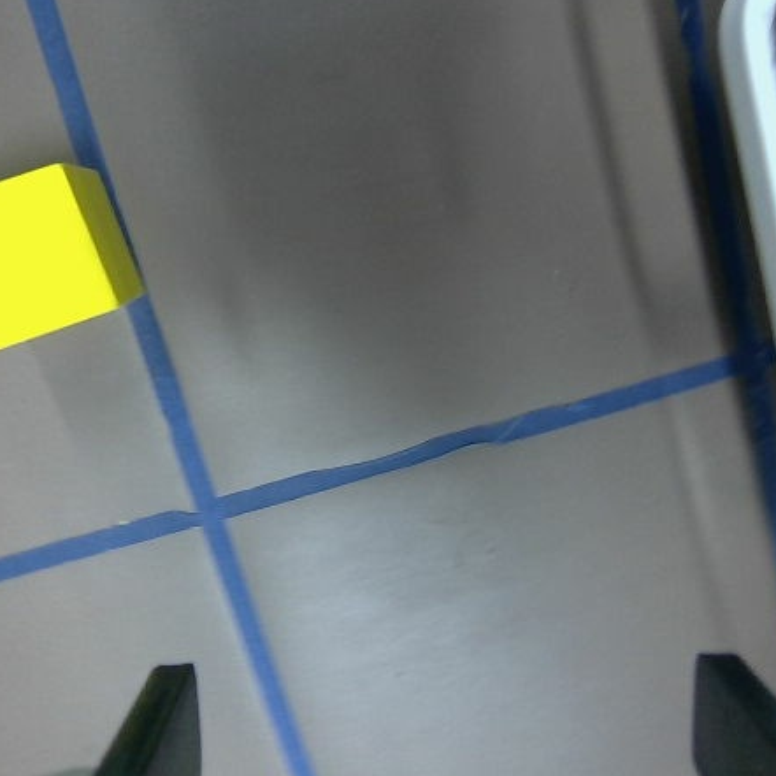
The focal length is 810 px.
Does the TCP fall short of the block at (30,251) after 20cm along its heading? Answer yes or no.
no
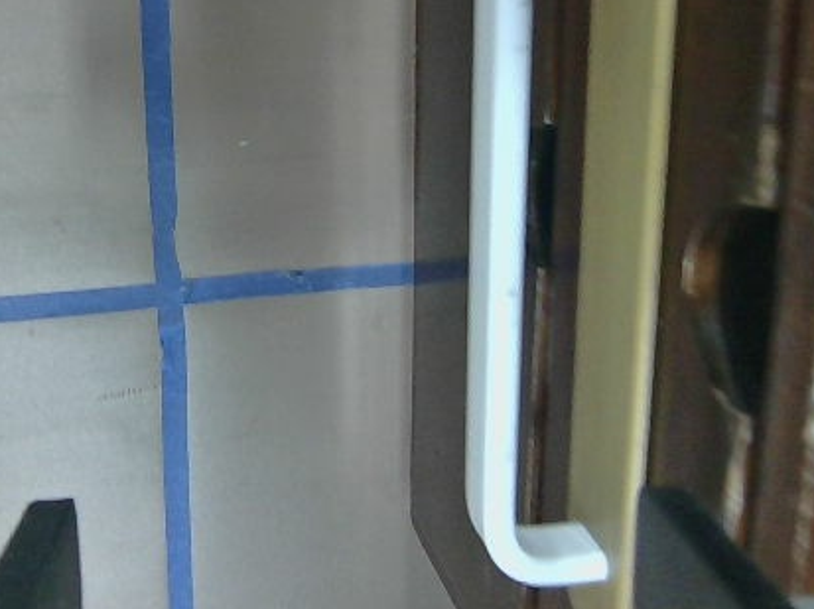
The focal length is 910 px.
Does the TCP fall short of the white handle at (542,556) after 3cm along its heading? Answer yes or no.
yes
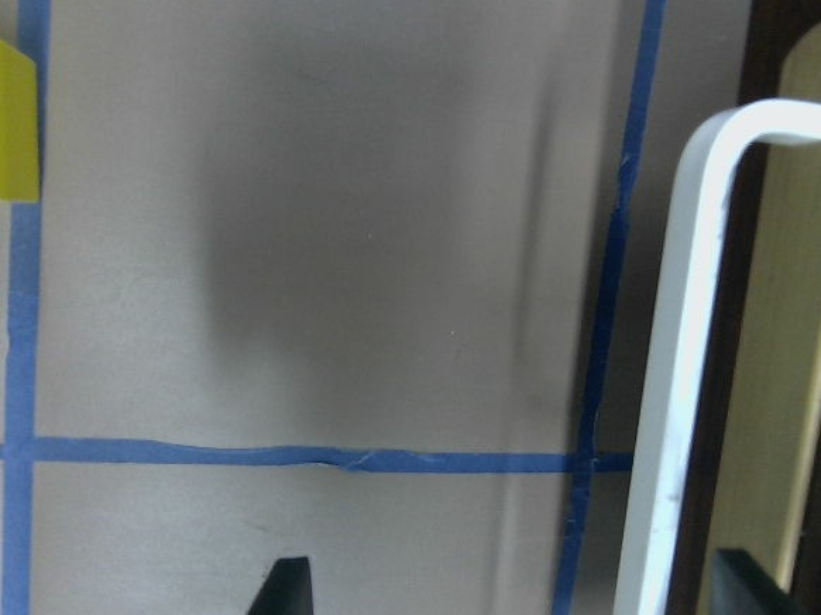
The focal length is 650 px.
Does the TCP fall short of the white handle at (776,120) after 1.2cm along its heading? Answer yes or no.
yes
